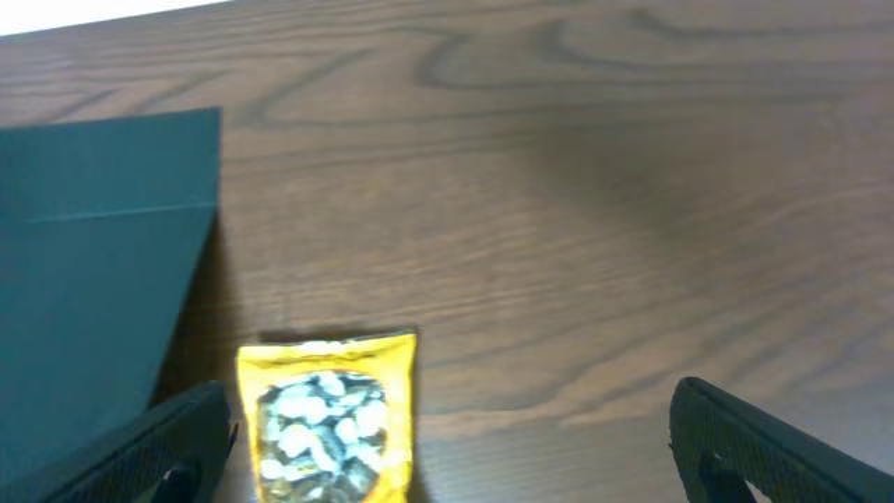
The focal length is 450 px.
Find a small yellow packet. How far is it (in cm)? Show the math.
Position in the image: (324, 389)
Opposite edges: (246, 417), (411, 417)
Size in pixels = 411 - 246 = 165 px
Actual size ≈ 9.8 cm
Depth = focal length × actual size / size in pixels = 450 × 9.8 / 165 = 26.7 cm
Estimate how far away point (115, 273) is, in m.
0.293
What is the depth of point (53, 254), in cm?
30.7
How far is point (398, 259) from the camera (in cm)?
31.2
